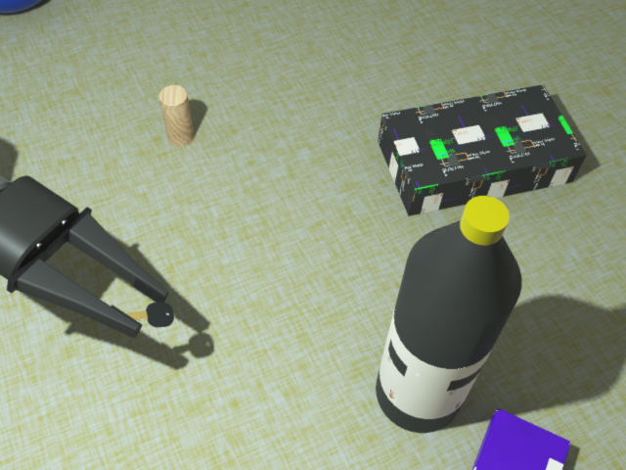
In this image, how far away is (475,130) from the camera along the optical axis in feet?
2.904

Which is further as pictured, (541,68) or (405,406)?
(541,68)

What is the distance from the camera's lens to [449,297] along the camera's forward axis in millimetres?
532

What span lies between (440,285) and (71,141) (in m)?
0.577

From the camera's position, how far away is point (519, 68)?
3.356 ft

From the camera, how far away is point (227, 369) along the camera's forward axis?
0.763 meters

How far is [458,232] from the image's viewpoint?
51.5 cm

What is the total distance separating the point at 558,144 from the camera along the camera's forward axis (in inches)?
34.53

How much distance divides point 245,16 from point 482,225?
2.243 ft

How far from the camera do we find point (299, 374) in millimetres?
763

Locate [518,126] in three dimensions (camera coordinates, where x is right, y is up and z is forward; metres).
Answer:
(0.247, 0.130, 0.891)

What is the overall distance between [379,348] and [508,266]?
27.8 centimetres

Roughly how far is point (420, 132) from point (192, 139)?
28.3 cm

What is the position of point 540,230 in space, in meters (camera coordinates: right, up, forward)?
(0.267, 0.005, 0.872)

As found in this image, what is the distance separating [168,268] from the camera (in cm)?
82.8

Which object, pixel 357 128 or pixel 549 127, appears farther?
pixel 357 128

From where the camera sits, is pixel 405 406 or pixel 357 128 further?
pixel 357 128
